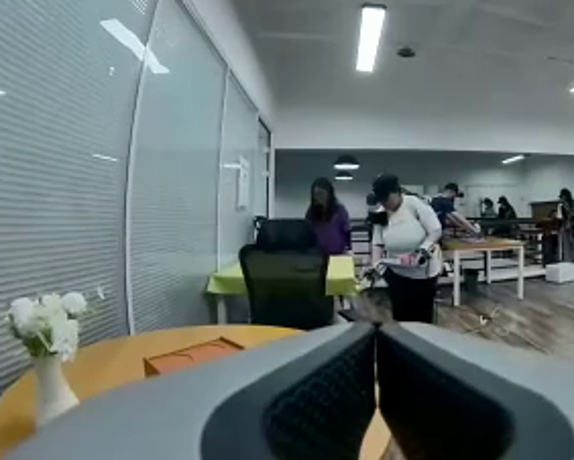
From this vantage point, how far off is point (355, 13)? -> Depth: 3076 mm.
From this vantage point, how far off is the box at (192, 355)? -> Depth: 862 mm.
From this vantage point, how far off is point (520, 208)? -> Depth: 5178 mm.
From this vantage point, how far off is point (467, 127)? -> Depth: 4056 mm.
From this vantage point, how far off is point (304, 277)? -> Depth: 1810 mm.
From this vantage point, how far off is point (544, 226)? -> Depth: 4347 mm.
